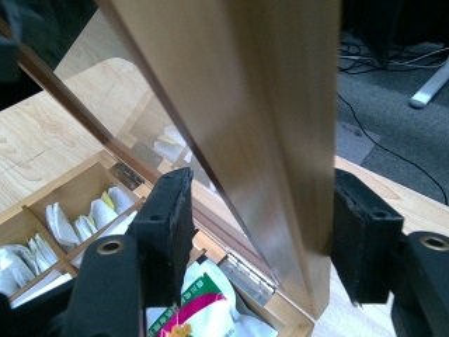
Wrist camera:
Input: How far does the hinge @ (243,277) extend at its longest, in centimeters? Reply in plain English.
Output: 3.7 cm.
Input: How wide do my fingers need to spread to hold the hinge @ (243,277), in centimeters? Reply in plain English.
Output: Approximately 1.4 cm.
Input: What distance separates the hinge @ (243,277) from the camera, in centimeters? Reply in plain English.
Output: That's 19.2 cm.
